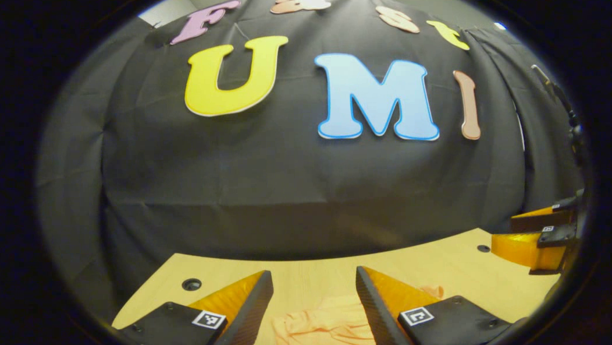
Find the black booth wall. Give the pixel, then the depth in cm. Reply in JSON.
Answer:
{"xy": [301, 176], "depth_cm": 46.8}

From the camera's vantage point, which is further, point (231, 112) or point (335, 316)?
point (231, 112)

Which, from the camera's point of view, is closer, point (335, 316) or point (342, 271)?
point (335, 316)

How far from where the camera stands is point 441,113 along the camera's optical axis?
49.0 cm

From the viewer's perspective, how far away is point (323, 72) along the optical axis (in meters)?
0.444

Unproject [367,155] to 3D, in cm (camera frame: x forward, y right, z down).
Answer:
(47.3, 16.4, -5.4)

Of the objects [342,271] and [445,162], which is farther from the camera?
[445,162]

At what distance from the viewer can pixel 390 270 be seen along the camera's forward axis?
0.382 metres

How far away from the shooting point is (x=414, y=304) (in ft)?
0.195

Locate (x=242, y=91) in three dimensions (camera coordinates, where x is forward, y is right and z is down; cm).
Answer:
(45.7, -17.9, -26.0)

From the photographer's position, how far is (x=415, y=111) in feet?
1.570

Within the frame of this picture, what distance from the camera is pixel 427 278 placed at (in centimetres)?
31.7

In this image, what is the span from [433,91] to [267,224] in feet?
2.415

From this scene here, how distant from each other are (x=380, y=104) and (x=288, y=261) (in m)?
0.563

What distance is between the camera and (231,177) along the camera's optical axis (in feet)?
1.525

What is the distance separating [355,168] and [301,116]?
0.205 m

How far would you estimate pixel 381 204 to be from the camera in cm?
49.4

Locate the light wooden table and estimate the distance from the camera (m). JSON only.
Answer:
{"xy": [312, 279], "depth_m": 0.382}

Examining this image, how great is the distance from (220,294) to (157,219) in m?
0.601
